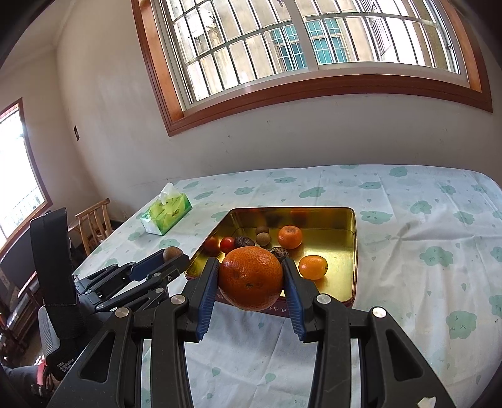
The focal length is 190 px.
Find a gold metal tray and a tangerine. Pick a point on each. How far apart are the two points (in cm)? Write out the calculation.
Gold metal tray: pixel (328, 228), depth: about 32.5 cm
Tangerine: pixel (290, 235), depth: about 30.3 cm
Offset across the image: about 7.6 cm
Depth offset = 32.5 - 30.3 = 2.2 cm
Distance = sqrt(offset across the image^2 + depth offset^2) = sqrt(7.6^2 + 2.2^2) = 7.9 cm
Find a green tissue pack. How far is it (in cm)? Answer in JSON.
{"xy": [171, 204], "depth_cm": 50.7}
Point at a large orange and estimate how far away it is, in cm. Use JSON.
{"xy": [250, 275], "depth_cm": 9.9}
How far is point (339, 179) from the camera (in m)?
0.473
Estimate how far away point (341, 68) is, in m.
0.503
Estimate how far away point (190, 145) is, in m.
0.905
